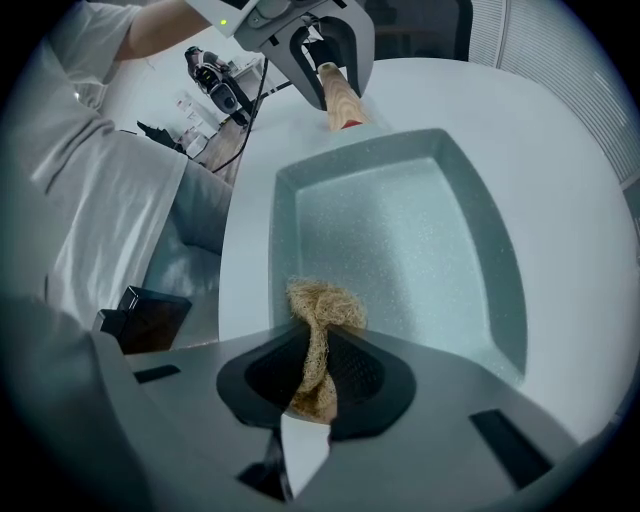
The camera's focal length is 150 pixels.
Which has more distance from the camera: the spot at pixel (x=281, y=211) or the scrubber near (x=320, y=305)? The spot at pixel (x=281, y=211) is deeper.
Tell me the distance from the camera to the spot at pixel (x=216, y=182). About 0.284 meters from the camera.
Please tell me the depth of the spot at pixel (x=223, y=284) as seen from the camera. I'd estimate 0.168 meters.
